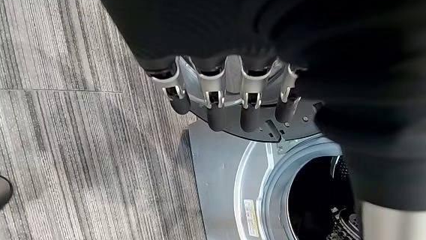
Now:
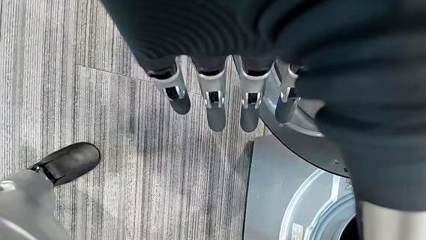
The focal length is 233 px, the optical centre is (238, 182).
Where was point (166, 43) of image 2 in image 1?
on the gripper
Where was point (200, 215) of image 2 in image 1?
[152, 219]
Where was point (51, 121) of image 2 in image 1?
out of view
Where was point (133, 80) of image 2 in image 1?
[27, 92]
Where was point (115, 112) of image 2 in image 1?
[15, 133]
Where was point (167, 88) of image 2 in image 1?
on the gripper
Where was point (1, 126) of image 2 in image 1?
out of view
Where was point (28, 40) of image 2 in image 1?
out of view
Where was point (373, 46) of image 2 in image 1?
on the gripper
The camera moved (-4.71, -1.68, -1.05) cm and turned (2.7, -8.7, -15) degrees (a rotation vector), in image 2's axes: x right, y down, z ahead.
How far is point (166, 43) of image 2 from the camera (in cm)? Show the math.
Same point in image 1: it moves with the camera, so can't triangulate
Depth by eye ≈ 7.0 cm
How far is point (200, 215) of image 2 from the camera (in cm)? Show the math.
Same point in image 1: (152, 219)
Lens distortion: small
Without the rotation = (152, 219) rotated by (-2.7, 8.7, 15) degrees = (182, 210)
Shift in x = 182 - 200 = -18 px
Pixels from centre = 182 - 238 = -56 px
Depth = (focal length * move right - pixels from centre * move ahead) / shift = (233 * (-4.71) - (-56) * (-1.05)) / (-18) = (-1097.43 - 58.8) / (-18) = -1156.23 / (-18) = 64.2 cm
